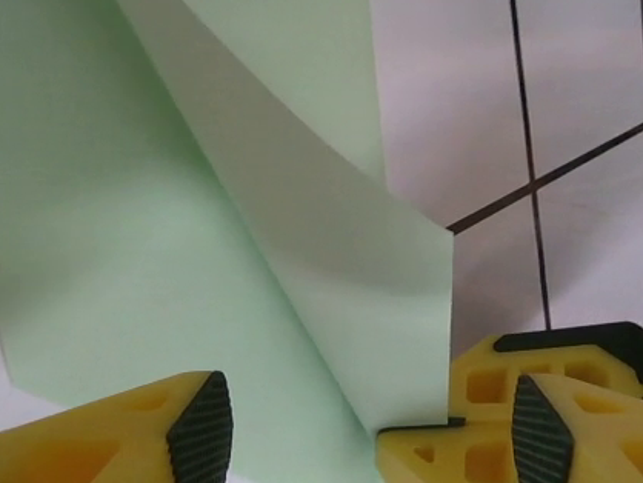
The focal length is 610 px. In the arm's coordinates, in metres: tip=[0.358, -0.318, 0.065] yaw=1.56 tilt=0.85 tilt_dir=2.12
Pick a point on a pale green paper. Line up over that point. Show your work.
Pale green paper: at (128, 276)
Spot straight below the gripper: (199, 327)
Offset right in the picture: about -0.015 m
Offset up in the picture: about 0.013 m
Picture right, in the arm's axes = (cos(yaw), sin(yaw)) = (cos(1.56), sin(1.56)) = (0.011, 1.000)
Picture up, in the arm's axes = (-sin(yaw), cos(yaw)) = (-1.000, 0.011)
Move = offset right * picture right + offset up * picture up = -0.015 * (0.011, 1.000) + 0.013 * (-1.000, 0.011) = (-0.013, -0.015) m
Target = tip + move = (0.358, -0.318) + (-0.013, -0.015) = (0.345, -0.333) m
Distance to move = sqrt((-0.013)^2 + (-0.015)^2) = 0.01985 m
Lined up to begin with (within 0.02 m)? 0.01985 < 0.02, so yes
